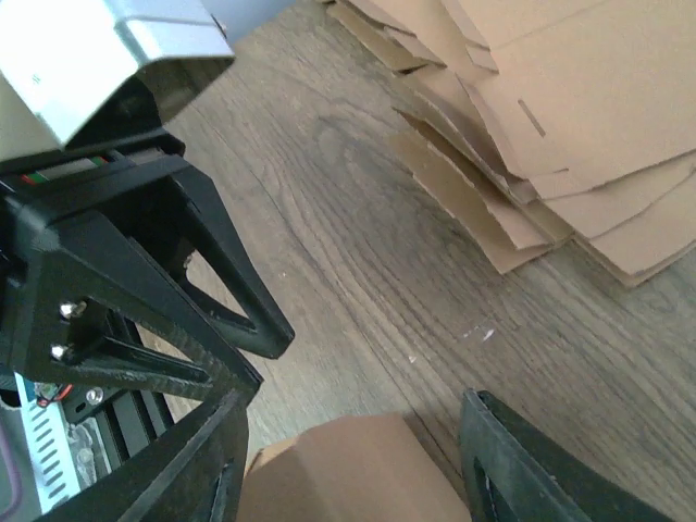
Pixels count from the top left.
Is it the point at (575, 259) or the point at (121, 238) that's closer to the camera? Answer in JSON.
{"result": "point at (121, 238)"}
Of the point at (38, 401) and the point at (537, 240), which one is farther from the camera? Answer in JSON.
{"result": "point at (38, 401)"}
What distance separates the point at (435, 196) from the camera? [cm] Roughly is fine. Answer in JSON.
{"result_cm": 36}
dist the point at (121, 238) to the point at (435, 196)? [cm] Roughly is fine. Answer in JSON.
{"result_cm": 28}
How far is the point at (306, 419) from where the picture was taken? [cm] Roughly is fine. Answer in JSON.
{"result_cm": 34}
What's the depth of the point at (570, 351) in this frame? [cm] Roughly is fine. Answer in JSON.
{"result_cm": 32}
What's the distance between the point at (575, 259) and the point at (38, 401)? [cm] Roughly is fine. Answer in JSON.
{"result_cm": 51}
